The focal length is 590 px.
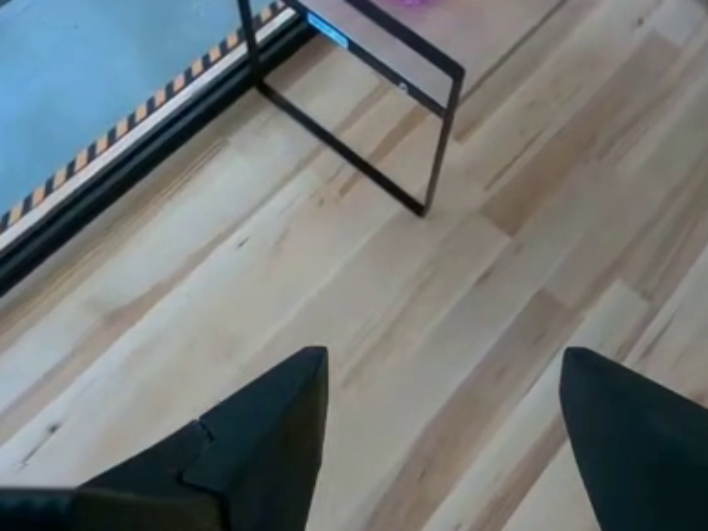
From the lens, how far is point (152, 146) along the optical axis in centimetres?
51.9

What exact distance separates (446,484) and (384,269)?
0.18 meters

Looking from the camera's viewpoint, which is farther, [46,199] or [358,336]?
[46,199]

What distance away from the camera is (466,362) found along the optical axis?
1.518 feet

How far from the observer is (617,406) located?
3.23 inches

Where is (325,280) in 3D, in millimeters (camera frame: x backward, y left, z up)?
(-490, 22, -12)

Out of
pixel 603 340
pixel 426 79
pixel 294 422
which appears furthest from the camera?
pixel 603 340

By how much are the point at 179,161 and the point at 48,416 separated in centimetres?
23.1

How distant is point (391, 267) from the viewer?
493 mm

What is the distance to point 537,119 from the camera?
0.55 meters

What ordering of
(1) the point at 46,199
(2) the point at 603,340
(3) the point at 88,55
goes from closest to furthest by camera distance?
1. (2) the point at 603,340
2. (1) the point at 46,199
3. (3) the point at 88,55

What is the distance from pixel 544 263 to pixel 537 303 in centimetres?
3.7

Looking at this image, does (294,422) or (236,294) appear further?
(236,294)

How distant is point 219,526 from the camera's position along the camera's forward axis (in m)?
0.06

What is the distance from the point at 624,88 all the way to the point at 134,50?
1.46 metres

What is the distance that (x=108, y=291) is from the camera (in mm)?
489

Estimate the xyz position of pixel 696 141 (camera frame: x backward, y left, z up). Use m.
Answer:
(-0.535, -0.325, 0.118)

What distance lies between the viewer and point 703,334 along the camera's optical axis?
46.5 centimetres

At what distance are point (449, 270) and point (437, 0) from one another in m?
0.21

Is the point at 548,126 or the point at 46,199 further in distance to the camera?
the point at 548,126

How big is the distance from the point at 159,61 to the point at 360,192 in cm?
134.0

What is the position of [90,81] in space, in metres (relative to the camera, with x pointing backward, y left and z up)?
(-1.625, 0.697, 0.489)

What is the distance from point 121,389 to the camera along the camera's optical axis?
460mm
